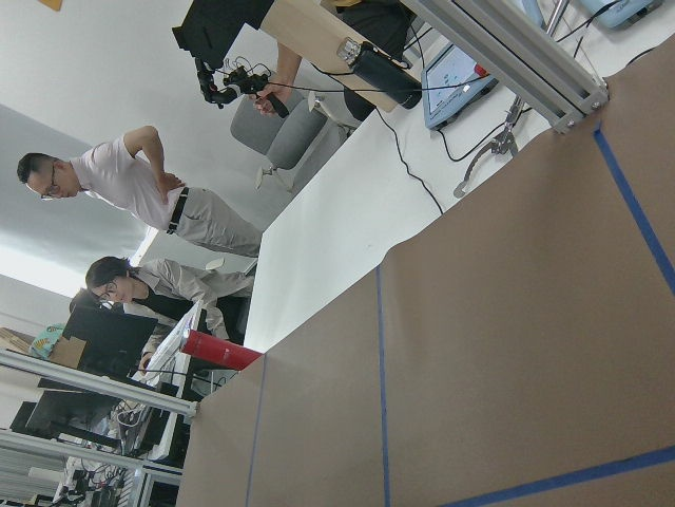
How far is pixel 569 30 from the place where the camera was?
82.2 centimetres

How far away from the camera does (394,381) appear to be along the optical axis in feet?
2.251

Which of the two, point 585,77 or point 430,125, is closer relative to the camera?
point 585,77

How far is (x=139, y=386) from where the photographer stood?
200.0 centimetres

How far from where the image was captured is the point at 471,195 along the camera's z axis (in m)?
0.706

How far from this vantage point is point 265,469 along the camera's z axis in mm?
897

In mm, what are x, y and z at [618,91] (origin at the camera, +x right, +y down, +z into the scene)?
(318, -182, 552)

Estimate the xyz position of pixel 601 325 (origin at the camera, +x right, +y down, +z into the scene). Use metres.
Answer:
(0.251, 0.070, 0.464)

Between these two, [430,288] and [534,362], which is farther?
[430,288]

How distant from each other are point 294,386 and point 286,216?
0.846 meters

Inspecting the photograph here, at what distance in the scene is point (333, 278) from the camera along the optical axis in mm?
1203

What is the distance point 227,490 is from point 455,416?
62.6 cm

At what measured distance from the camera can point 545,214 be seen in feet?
1.890

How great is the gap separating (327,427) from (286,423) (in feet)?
0.479

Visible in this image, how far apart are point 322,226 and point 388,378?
73.6 cm

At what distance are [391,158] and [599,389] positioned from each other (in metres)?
0.834

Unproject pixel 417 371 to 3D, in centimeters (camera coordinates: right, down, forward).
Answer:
(10.6, 16.1, 65.7)

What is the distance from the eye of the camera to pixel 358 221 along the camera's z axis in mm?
1214

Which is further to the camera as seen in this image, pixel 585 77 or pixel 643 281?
pixel 585 77

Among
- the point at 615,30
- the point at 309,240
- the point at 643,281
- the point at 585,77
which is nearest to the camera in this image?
the point at 643,281

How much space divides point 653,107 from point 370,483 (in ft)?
1.831

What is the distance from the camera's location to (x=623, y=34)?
720 mm

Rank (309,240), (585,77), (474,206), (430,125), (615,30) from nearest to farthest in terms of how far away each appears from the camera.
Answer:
1. (585,77)
2. (474,206)
3. (615,30)
4. (430,125)
5. (309,240)
